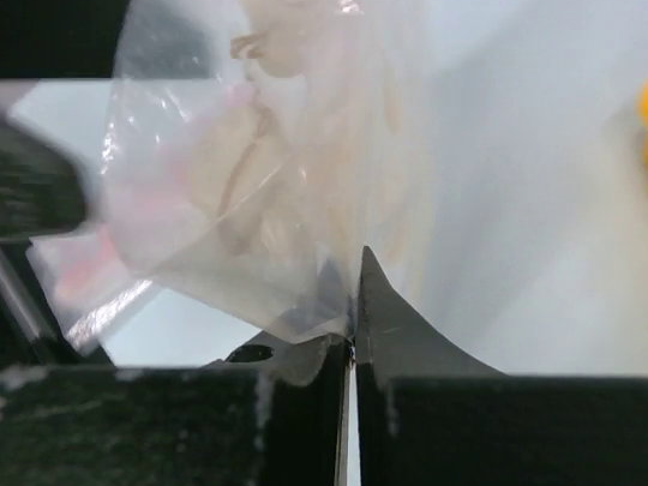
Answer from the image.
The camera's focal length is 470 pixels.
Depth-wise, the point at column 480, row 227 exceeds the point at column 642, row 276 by 5.7 centimetres.
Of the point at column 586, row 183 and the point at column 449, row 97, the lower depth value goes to the point at column 586, row 183.
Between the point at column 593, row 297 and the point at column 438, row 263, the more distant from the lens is the point at column 438, row 263.
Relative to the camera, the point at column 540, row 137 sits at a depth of 38.5 centimetres.
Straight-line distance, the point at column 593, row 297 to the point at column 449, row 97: 22.5 centimetres.
